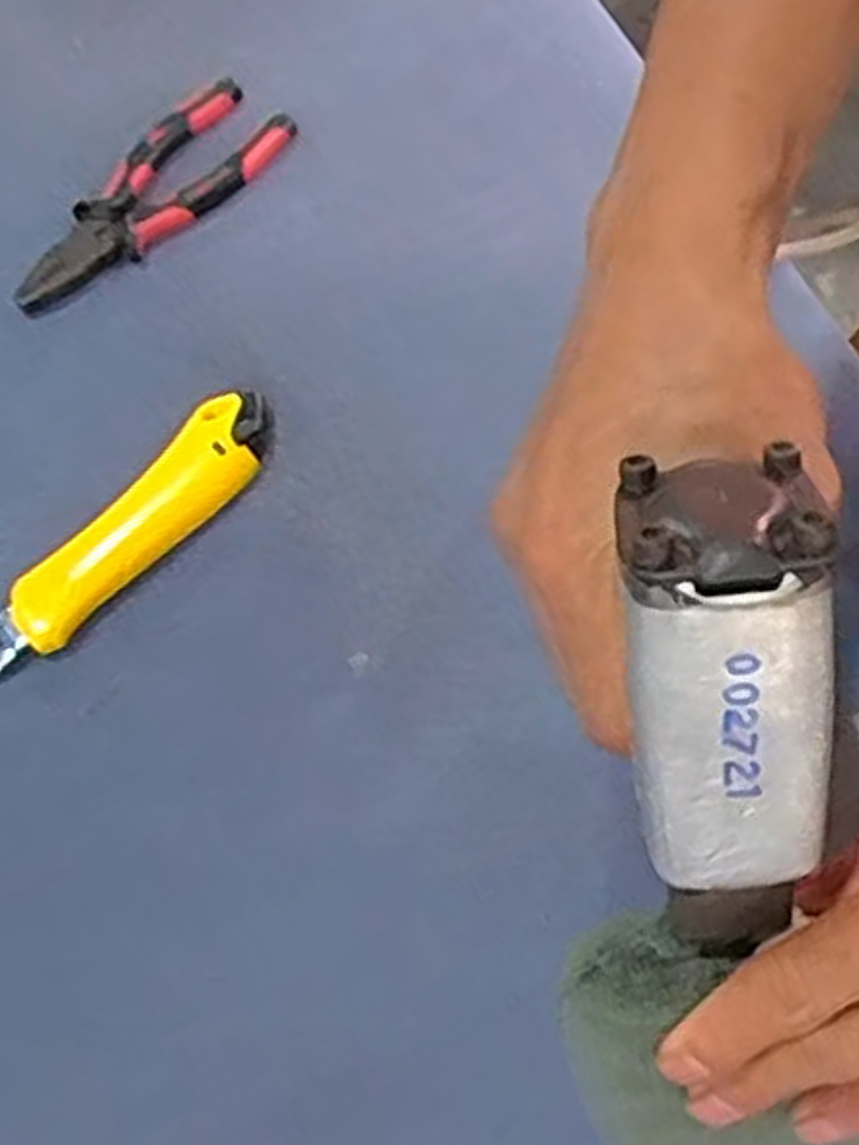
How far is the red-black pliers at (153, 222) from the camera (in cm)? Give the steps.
Edge pixels: (34, 317), (280, 113)
Physical size across the view ~ 15.5 cm
Size in pixels = sqrt((280 - 34)**2 + (317 - 113)**2) = 320 px
Focal length ~ 1190 px
Depth = focal length * physical size / size in pixels = 1190 * 15.5 / 320 = 57.6 cm
